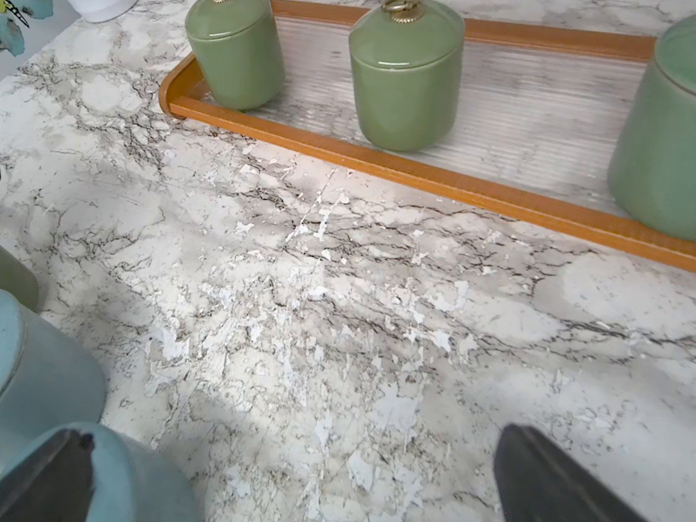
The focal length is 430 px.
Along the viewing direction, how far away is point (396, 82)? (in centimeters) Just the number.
27
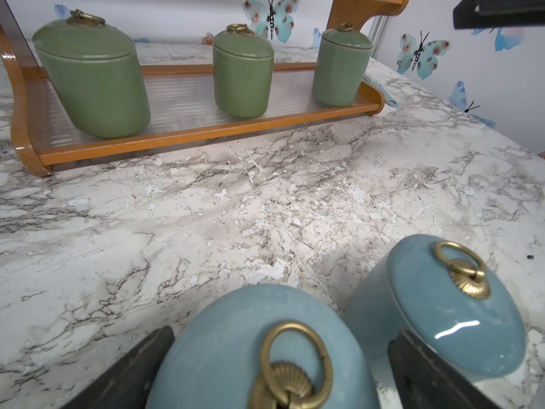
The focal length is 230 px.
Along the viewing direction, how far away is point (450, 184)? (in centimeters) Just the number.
33
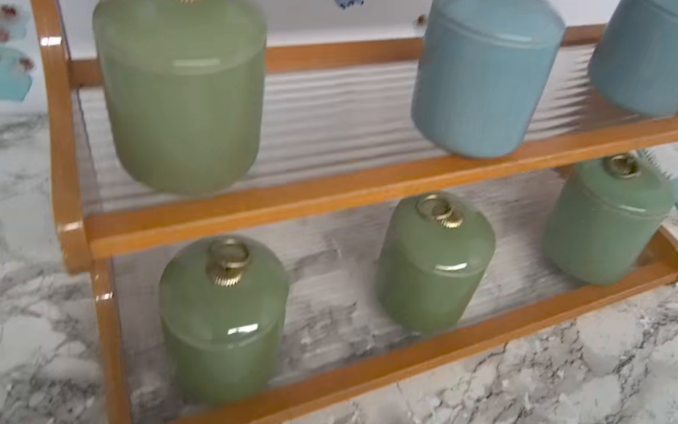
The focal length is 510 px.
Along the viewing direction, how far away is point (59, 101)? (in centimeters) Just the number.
26
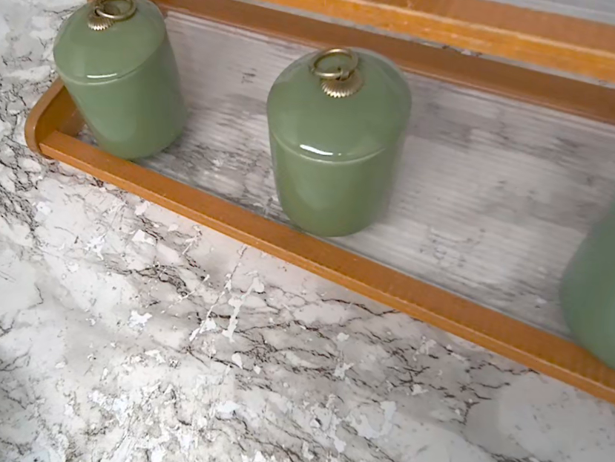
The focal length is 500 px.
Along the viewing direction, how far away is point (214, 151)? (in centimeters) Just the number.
37
